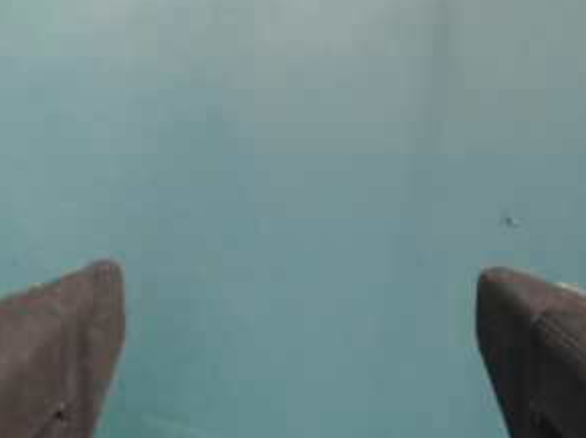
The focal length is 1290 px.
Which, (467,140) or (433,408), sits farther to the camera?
(467,140)

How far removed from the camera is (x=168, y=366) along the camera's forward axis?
241 millimetres

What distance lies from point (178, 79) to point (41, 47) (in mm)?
31

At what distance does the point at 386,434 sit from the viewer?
235 millimetres

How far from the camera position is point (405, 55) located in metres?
0.266

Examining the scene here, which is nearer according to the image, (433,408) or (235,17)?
(433,408)

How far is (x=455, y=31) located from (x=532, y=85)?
0.020 meters

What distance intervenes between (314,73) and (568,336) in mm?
143

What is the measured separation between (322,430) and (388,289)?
30mm

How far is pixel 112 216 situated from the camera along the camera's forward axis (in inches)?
10.00

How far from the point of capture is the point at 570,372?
13.0cm

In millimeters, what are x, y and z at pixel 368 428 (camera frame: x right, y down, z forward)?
(14, 39, 235)

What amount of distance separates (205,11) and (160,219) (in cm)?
4.9

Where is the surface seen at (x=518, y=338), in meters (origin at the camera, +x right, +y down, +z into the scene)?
(0.026, 0.014, 0.148)

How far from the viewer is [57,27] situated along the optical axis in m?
0.272

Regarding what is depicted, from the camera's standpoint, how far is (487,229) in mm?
250

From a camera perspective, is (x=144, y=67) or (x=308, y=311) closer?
(x=308, y=311)

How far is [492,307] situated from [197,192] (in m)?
0.108

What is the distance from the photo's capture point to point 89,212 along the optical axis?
0.255 meters

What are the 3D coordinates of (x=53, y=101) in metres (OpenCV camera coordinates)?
(-0.049, -0.024, 0.265)

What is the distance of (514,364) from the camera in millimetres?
151
